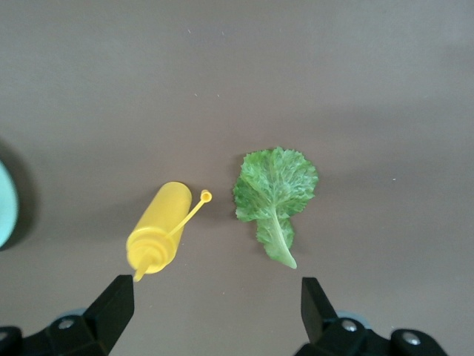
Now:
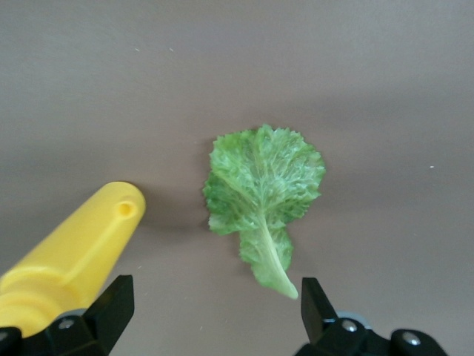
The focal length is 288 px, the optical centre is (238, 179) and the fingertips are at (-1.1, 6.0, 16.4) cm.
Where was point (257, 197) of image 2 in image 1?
[271, 196]
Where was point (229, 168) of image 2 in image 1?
[254, 175]
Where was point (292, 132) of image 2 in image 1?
[296, 152]
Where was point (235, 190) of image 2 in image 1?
[255, 191]
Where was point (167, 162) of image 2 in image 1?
[209, 170]
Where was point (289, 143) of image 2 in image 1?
[294, 159]
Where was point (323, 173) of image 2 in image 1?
[316, 181]
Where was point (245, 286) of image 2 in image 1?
[258, 261]
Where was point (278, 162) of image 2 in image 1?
[286, 172]
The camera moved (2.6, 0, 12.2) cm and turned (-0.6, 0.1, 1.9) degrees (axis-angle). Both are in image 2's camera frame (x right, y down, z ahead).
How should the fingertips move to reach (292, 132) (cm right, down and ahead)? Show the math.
Match in image 1: (296, 152)
Lens distortion: small
With the camera's turn undone = (296, 152) rotated by (0.6, -0.1, -1.9) degrees = (295, 147)
Shift in y = 147 − 132 = 15 px
Pixels from centre = 147 − 179 = -32 px
Depth = (focal length × move down − pixels from centre × move ahead) ÷ shift = (288 × 0 − (-32) × 12.2) ÷ 15 = (0 − (-390.4)) ÷ 15 = 390.4 ÷ 15 = 26.0 cm
Right of the camera = (x − centre x) × depth ÷ focal length = (292 − 238) × 26.0 ÷ 288 = 4.9 cm
Down from the camera = (y − centre y) × depth ÷ focal length = (132 − 179) × 26.0 ÷ 288 = -4.2 cm
Offset = (right, down, depth) − fingertips = (4.9, -4.2, 26.0) − (-1.1, 6.0, 16.4) = (6.0, -10.2, 9.6) cm
Is that point where the fingertips would close? no
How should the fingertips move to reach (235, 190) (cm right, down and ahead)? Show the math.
Match in image 1: (255, 191)
Lens distortion: small
With the camera's turn undone = (255, 191) rotated by (0.6, -0.1, -1.9) degrees = (255, 187)
Shift in x = 255 − 235 = 20 px
Pixels from centre = 255 − 238 = 17 px
Depth = (focal length × move right − pixels from centre × move ahead) ÷ shift = (288 × 2.6 − 17 × 12.2) ÷ 20 = (748.8 − 207.4) ÷ 20 = 541.4 ÷ 20 = 27.1 cm
Right of the camera = (x − centre x) × depth ÷ focal length = (235 − 238) × 27.1 ÷ 288 = -0.3 cm
Down from the camera = (y − centre y) × depth ÷ focal length = (190 − 179) × 27.1 ÷ 288 = 1.0 cm
Offset = (right, down, depth) − fingertips = (-0.3, 1.0, 27.1) − (-1.1, 6.0, 16.4) = (0.8, -5.0, 10.7) cm
Is that point where the fingertips would close? no
